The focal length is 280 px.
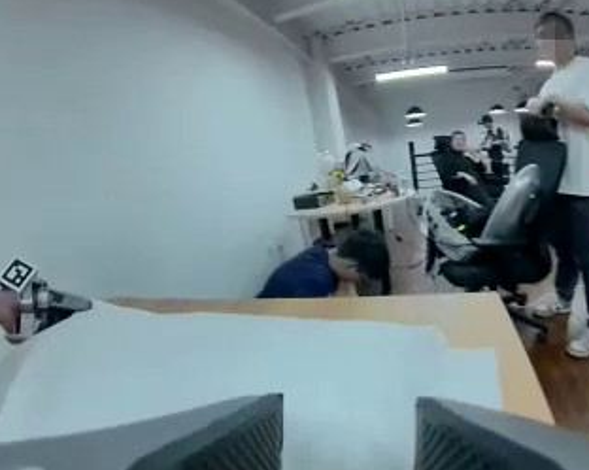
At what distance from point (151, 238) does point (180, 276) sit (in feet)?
1.006

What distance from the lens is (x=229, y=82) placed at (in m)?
2.387

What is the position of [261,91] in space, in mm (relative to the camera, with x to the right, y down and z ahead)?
(-374, -1498, 2868)

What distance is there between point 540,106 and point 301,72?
11.701ft

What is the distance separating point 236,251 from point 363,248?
1353 mm

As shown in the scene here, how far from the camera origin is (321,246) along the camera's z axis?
143.3 centimetres

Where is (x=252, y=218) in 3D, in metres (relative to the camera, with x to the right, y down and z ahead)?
(-0.382, -0.153, 2.575)

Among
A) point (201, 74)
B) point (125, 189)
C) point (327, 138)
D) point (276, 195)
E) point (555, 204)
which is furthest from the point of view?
point (327, 138)

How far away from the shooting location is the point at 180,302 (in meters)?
0.801

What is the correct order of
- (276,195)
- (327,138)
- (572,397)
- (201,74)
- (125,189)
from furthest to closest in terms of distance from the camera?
(327,138), (276,195), (201,74), (125,189), (572,397)

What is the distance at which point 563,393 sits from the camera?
31.94 inches

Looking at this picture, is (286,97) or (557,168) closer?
(557,168)

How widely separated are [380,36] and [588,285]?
442.9cm

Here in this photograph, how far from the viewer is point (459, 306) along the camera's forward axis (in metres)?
0.472

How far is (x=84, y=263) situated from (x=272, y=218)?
6.102 feet

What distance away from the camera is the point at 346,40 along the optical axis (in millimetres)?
4056

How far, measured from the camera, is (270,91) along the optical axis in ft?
10.005

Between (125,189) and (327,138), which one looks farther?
(327,138)

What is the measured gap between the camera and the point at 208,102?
84.39 inches

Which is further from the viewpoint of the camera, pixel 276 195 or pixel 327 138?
pixel 327 138

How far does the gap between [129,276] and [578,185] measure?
2287 millimetres

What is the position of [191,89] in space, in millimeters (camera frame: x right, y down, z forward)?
(-768, -1054, 1969)

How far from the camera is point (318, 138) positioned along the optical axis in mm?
4317
